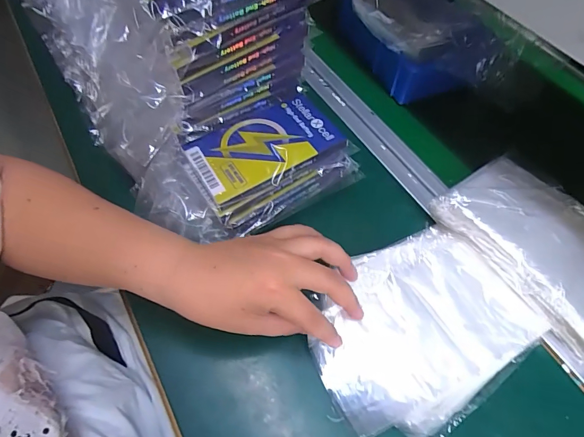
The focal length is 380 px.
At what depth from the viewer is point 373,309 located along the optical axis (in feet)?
1.059

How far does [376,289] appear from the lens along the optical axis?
1.084 feet

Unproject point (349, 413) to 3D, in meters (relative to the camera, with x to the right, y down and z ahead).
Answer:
(0.043, 0.147, 0.286)

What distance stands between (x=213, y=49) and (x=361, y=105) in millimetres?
244

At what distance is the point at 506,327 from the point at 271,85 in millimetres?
303

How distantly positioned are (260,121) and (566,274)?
0.301 meters

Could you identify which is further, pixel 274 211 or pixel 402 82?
pixel 402 82

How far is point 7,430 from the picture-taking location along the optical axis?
21.5 cm

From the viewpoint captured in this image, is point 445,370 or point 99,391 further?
point 99,391

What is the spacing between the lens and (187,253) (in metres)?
0.279

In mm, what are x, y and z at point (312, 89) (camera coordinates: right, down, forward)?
(27, -169, 501)

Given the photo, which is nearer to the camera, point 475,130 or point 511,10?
point 511,10

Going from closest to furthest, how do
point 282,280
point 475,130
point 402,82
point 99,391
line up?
1. point 282,280
2. point 99,391
3. point 402,82
4. point 475,130

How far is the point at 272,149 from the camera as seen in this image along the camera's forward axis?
34.0 cm

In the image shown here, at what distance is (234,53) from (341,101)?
0.210m

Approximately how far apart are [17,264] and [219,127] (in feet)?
0.677

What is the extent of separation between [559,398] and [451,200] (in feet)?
0.604

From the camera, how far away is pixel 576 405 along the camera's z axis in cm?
30.9

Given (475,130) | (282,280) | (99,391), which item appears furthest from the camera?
(475,130)

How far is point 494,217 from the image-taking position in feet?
1.139

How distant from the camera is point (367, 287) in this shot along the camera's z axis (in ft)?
1.084

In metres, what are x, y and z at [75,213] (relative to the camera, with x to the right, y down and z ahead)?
(-0.168, -0.004, 0.295)

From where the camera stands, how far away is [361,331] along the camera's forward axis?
31.8cm
